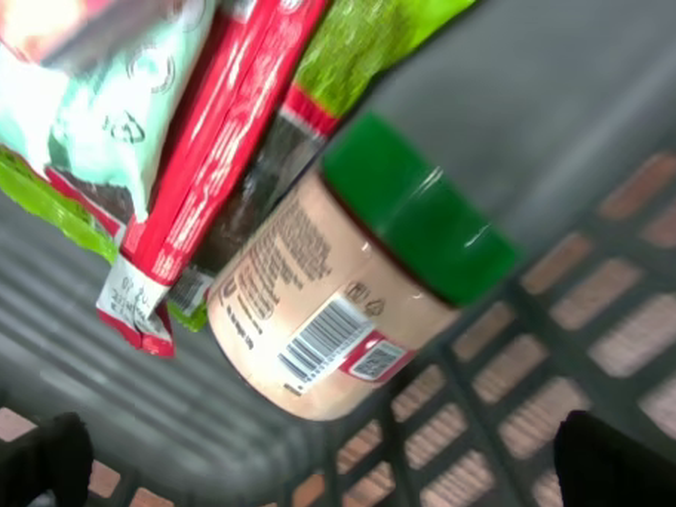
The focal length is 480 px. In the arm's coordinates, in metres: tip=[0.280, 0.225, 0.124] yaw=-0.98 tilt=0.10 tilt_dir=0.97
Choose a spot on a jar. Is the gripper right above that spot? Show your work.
Jar: at (372, 254)
Spot straight below the gripper: (329, 334)
Offset right in the picture ≈ 0.011 m
Offset up in the picture ≈ 0.024 m
Picture right, in the arm's axes = (cos(yaw), sin(yaw)) = (cos(-0.98), sin(-0.98)) = (0.557, -0.830)
Picture up, in the arm's axes = (-sin(yaw), cos(yaw)) = (0.830, 0.557)
Move = offset right · picture right + offset up · picture up = 0.011 · (0.557, -0.830) + 0.024 · (0.830, 0.557) = (0.026, 0.004) m
New position = tip + move = (0.280, 0.225) + (0.026, 0.004) = (0.306, 0.229) m
Length of the move = √(0.026² + 0.004²) = 0.026 m
Lined up (within 0.02 m)? 0.026 ≥ 0.02, so no
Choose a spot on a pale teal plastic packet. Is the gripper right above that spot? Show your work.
Pale teal plastic packet: at (85, 123)
Spot straight below the gripper: (329, 334)
Offset right in the picture ≈ -0.070 m
Offset up in the picture ≈ 0.055 m
Picture right, in the arm's axes = (cos(yaw), sin(yaw)) = (cos(-0.98), sin(-0.98)) = (0.557, -0.830)
Picture up, in the arm's axes = (-sin(yaw), cos(yaw)) = (0.830, 0.557)
Move = offset right · picture right + offset up · picture up = -0.070 · (0.557, -0.830) + 0.055 · (0.830, 0.557) = (0.007, 0.089) m
New position = tip + move = (0.280, 0.225) + (0.007, 0.089) = (0.287, 0.314) m
Length of the move = √(0.007² + 0.089²) = 0.089 m
Lined up (within 0.02 m)? 0.089 ≥ 0.02, so no
